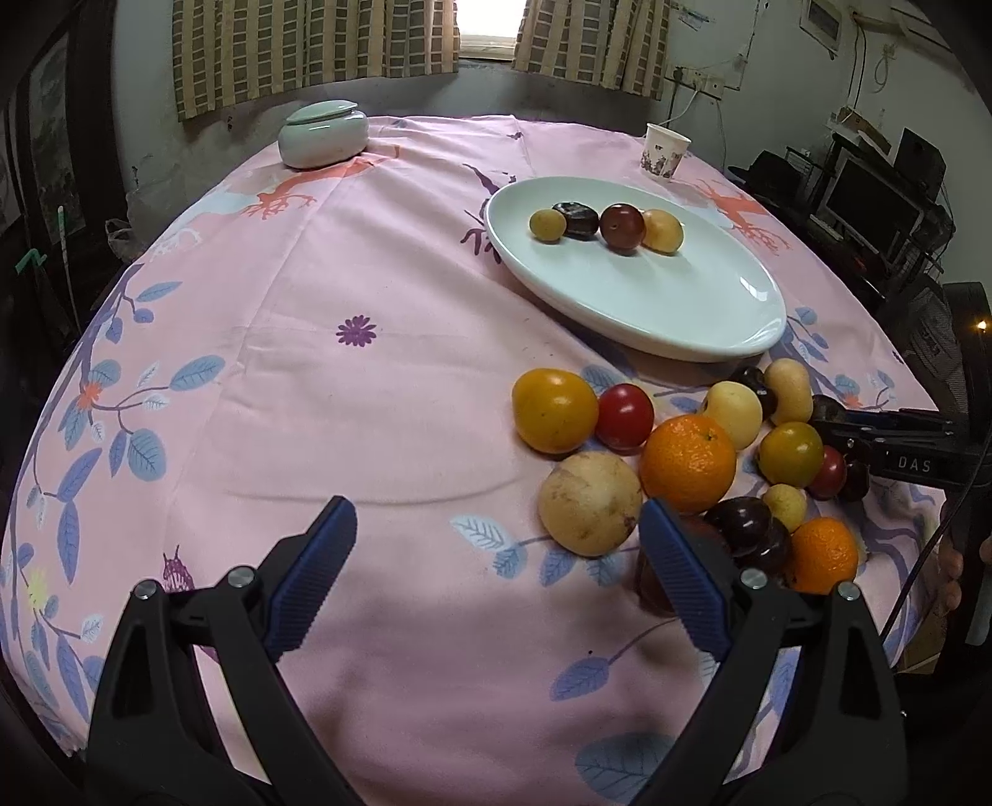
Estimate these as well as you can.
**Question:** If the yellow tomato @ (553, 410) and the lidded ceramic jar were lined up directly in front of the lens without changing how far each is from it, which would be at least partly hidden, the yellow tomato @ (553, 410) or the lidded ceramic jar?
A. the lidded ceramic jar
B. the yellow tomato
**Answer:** A

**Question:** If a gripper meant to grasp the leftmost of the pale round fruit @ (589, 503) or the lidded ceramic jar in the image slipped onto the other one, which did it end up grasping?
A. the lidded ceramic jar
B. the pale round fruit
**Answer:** B

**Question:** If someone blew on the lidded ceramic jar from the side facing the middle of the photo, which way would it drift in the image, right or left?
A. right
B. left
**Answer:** B

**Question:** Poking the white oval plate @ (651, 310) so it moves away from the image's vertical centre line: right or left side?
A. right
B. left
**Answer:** B

